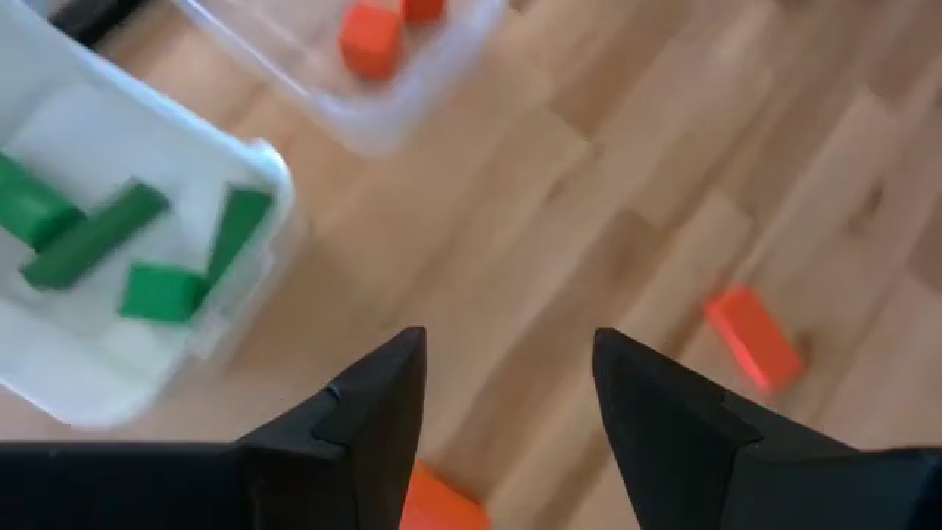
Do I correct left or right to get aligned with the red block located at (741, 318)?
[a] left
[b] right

[b]

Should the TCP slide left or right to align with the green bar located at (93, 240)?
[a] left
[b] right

[a]

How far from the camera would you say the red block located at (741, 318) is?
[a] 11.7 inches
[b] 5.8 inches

[a]

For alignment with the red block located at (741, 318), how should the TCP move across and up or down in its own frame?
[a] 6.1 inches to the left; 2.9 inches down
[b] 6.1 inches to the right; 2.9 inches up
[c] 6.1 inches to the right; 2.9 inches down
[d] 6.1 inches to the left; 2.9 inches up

[c]

